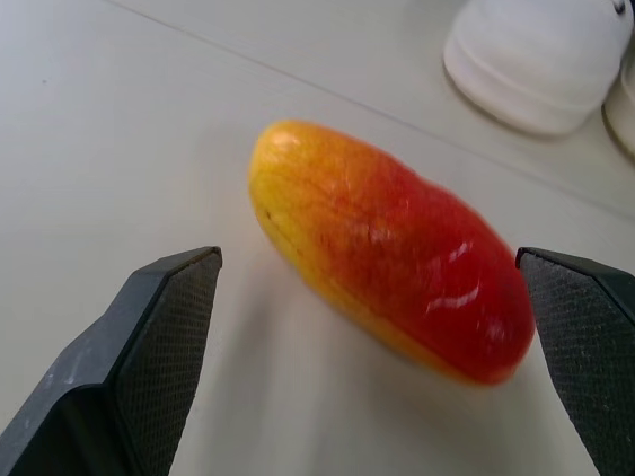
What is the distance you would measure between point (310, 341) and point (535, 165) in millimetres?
155

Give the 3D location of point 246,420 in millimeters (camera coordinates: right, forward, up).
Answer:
(-20, 129, -53)

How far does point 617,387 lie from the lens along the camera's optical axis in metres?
0.067

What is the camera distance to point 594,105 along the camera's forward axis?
226mm

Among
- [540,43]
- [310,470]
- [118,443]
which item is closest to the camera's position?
[118,443]

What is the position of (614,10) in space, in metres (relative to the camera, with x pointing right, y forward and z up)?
(0.150, 0.215, 0.115)

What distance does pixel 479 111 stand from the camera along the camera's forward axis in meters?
0.244

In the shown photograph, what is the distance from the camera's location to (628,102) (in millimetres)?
234

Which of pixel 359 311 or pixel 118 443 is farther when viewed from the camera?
pixel 359 311

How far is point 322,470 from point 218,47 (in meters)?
0.207

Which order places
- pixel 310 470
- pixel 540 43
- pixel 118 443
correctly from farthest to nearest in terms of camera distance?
pixel 540 43, pixel 310 470, pixel 118 443

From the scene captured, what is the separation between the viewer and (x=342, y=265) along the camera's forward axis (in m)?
0.131

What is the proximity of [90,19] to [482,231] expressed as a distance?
0.726ft

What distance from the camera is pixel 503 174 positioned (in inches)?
8.49

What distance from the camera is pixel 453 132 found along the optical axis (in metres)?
0.228

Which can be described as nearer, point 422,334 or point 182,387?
point 182,387

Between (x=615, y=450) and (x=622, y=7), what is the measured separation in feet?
0.783

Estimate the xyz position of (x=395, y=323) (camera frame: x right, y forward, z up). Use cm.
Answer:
(2.2, 12.8, -2.5)

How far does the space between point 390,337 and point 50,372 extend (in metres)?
0.094

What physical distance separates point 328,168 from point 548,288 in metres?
0.071

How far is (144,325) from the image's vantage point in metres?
0.067

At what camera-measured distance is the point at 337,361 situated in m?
0.146

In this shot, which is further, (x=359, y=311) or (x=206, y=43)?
(x=206, y=43)
